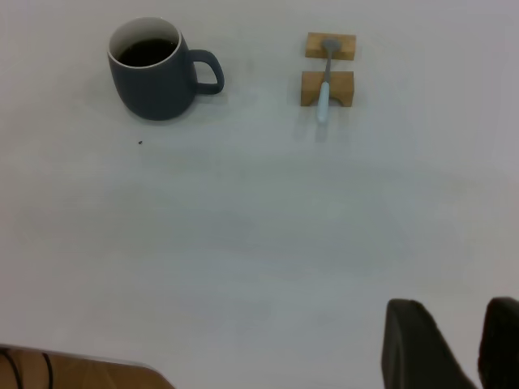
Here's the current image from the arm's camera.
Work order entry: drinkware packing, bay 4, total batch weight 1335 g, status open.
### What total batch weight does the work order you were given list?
1335 g

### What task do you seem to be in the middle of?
I may be about to pick up or move something on the table, but the exact task isn't clear.

### Please work out how wide the cup at (154, 85) is. Give it in millimetres. Leave out the unit.
93

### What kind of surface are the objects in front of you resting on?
A pale grey-white tabletop

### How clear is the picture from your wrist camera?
The image is reasonably clear and evenly lit, though slightly soft in detail.

